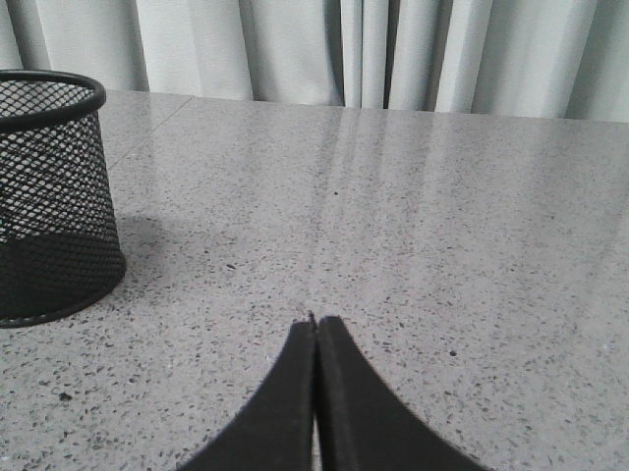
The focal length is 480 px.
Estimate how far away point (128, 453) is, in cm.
16.8
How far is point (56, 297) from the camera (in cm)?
22.2
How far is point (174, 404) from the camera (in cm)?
18.7
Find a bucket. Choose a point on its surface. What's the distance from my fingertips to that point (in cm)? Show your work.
Where the fingertips would meet: pixel (321, 355), depth ≈ 11.7 cm
Bucket: pixel (49, 195), depth ≈ 20.3 cm
Ahead = object depth − fingertip depth = 20.3 − 11.7 = 8.6 cm
Right of the fingertips ≈ -11.3 cm
Down from the fingertips ≈ -4.4 cm
Straight-line distance = √(ahead² + right² + down²) = √(8.6² + (-11.3)² + (-4.4)²) = 14.9 cm
